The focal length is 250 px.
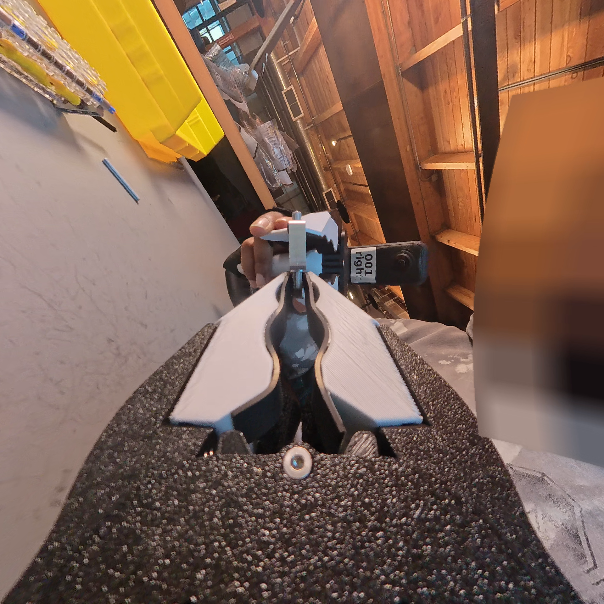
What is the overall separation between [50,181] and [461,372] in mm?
414

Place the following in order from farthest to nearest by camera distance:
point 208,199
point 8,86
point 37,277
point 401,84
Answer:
1. point 401,84
2. point 208,199
3. point 8,86
4. point 37,277

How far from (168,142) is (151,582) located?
417 millimetres

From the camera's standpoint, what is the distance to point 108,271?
0.537 ft

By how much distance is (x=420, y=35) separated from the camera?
2997 millimetres

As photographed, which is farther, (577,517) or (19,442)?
(577,517)

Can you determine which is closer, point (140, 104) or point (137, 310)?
point (137, 310)

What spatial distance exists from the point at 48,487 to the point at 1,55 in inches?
9.57

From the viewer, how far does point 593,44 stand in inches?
72.18

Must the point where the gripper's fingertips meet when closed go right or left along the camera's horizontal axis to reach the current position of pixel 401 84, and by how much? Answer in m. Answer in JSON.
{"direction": "right", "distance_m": 1.275}

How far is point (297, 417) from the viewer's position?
0.364 meters

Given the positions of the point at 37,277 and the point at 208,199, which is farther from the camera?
the point at 208,199

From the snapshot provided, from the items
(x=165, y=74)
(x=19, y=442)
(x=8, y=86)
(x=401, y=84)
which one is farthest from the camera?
(x=401, y=84)

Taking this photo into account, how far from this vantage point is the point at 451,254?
446.5 centimetres

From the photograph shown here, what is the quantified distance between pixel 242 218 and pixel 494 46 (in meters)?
2.918

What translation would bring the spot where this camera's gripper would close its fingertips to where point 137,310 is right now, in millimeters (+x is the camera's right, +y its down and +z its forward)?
(-111, 20, 18)

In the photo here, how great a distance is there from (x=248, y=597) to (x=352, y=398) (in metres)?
0.042

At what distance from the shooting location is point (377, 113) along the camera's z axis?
3562mm

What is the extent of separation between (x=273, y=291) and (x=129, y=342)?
10.0 cm

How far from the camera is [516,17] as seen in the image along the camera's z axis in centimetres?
213.2

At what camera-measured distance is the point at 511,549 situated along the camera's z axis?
1.72 inches

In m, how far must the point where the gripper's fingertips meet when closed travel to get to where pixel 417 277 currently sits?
0.153

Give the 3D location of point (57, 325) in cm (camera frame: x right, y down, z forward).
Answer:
(-11.1, 1.1, 11.5)

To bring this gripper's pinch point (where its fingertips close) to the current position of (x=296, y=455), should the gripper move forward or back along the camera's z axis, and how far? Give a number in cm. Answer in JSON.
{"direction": "back", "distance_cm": 9.9}

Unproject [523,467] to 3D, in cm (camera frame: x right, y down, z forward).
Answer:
(18.6, 13.9, 21.3)

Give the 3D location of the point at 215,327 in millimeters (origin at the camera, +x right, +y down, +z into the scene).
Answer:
(-32, 9, 94)

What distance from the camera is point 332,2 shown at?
10.510 ft
